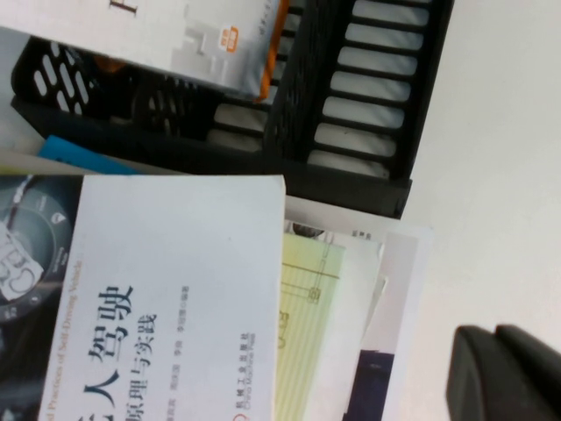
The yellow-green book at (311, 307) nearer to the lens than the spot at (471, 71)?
yes
